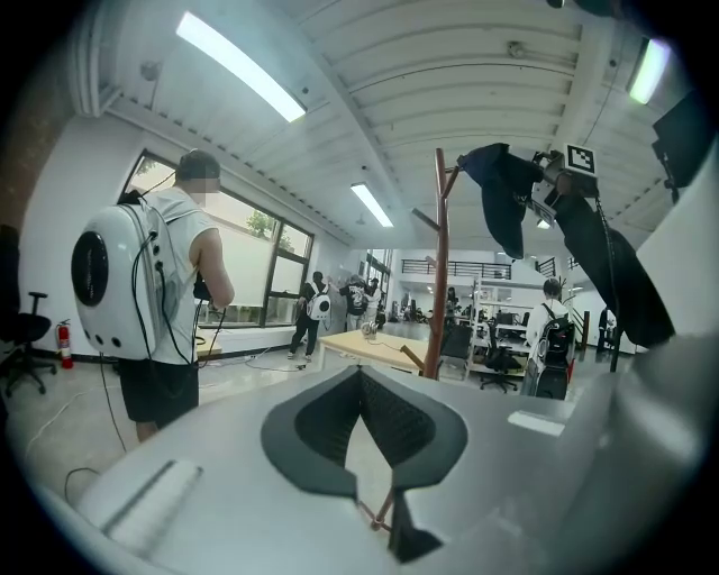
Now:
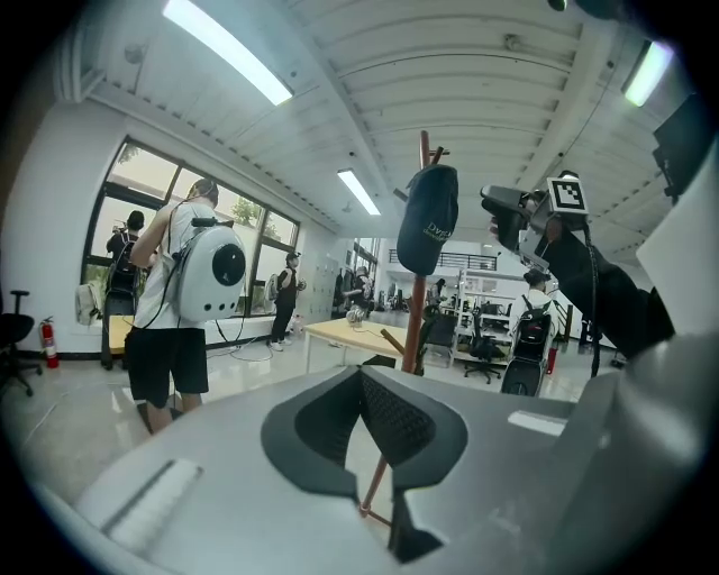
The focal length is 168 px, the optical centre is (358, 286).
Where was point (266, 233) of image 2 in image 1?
[281, 244]
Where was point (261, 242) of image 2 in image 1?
[276, 253]
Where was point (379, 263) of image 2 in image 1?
[391, 273]
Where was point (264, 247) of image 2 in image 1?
[279, 259]
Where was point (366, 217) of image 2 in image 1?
[379, 229]
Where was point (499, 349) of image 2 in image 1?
[515, 360]
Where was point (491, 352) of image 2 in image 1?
[507, 363]
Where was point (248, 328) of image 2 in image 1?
[263, 338]
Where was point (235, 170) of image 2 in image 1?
[250, 184]
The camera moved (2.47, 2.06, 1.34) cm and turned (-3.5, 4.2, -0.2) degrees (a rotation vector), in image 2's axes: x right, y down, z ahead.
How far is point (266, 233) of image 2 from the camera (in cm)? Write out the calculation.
Match in image 1: (281, 244)
Lens distortion: too large to triangulate
Estimated depth ≈ 299.6 cm
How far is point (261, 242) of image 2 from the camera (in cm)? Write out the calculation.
Match in image 1: (276, 253)
Lens distortion: too large to triangulate
Estimated depth ≈ 286.8 cm
